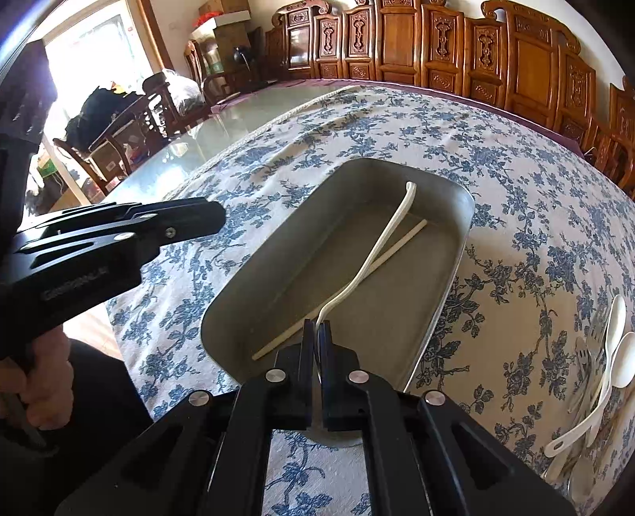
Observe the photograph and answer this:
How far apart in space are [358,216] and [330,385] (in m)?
0.188

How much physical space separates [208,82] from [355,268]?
5.825 feet

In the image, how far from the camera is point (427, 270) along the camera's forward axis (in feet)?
0.621

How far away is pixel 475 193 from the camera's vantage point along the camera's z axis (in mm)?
236

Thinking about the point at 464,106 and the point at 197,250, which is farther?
the point at 464,106

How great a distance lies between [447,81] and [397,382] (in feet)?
4.329

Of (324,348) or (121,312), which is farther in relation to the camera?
(121,312)

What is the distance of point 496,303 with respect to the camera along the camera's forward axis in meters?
0.161

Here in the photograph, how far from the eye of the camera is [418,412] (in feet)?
0.214

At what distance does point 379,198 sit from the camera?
23.1cm

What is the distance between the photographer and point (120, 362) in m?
0.185

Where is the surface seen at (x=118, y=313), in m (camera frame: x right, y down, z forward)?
(-0.243, 0.056, 0.224)

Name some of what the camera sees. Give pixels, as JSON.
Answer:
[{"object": "shallow grey rectangular metal tray", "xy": [457, 254]}, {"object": "long white plastic fork", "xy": [397, 216]}]

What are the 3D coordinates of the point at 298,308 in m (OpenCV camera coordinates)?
(-0.014, 0.032, 0.191)

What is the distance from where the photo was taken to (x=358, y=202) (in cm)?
23.7

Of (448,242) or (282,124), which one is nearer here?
(448,242)

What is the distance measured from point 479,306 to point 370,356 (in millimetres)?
98

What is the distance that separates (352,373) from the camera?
0.081 metres
